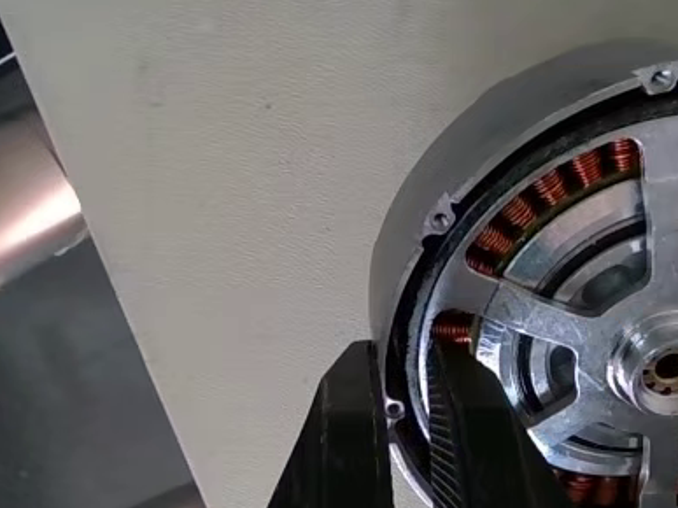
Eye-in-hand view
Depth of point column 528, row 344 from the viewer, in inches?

Estimated at 4.0in.

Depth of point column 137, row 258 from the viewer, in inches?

Estimated at 7.4in.

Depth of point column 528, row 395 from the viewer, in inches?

Estimated at 4.1in.

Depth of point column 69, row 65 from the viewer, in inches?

Estimated at 7.0in.

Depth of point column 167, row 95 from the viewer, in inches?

Estimated at 7.1in.

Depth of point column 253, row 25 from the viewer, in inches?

Estimated at 6.8in.

